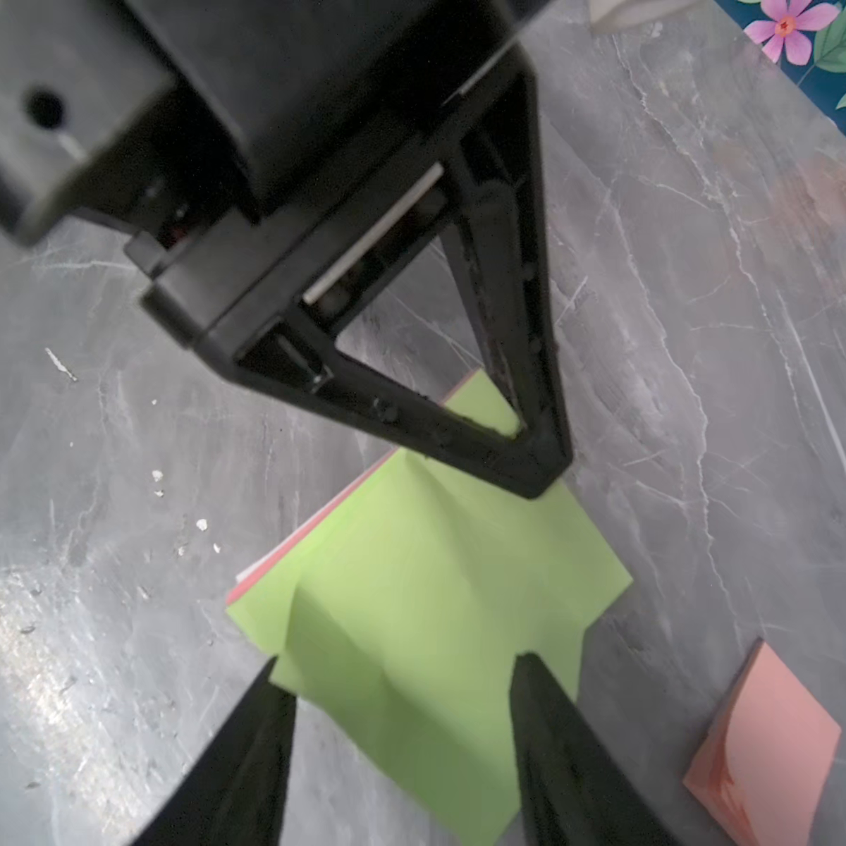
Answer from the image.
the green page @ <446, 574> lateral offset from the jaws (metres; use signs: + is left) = -0.012
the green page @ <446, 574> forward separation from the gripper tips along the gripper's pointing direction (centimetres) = 1.8
